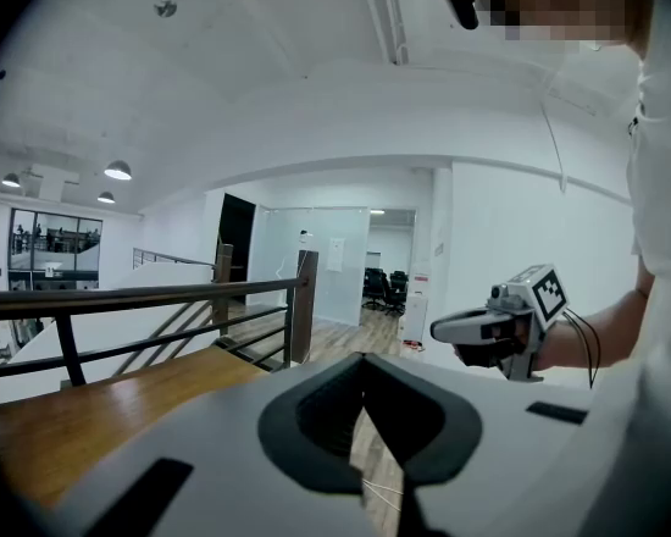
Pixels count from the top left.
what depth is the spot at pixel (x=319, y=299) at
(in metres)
3.943 m

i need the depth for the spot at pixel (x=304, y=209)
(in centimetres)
409.7 cm

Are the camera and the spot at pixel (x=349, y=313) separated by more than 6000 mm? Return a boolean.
false

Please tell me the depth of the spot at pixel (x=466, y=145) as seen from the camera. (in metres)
1.113 m

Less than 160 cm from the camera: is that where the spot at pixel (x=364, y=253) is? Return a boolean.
false

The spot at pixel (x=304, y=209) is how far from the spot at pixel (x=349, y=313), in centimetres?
250.4 cm

